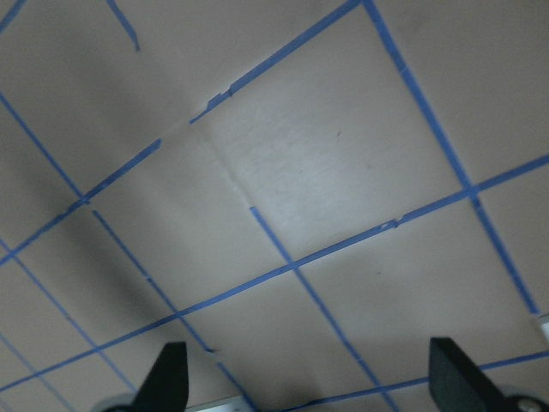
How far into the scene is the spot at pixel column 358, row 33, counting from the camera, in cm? Depth: 41.0 centimeters.
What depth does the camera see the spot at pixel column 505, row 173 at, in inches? Around 16.9 inches.
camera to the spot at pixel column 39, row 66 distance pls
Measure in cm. Depth: 53.4 centimeters.
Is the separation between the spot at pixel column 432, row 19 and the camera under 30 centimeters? No.
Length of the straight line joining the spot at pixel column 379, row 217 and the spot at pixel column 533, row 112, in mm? 194 millimeters or so.
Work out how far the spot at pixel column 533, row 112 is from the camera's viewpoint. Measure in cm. Roughly 39.6 centimeters from the viewpoint.
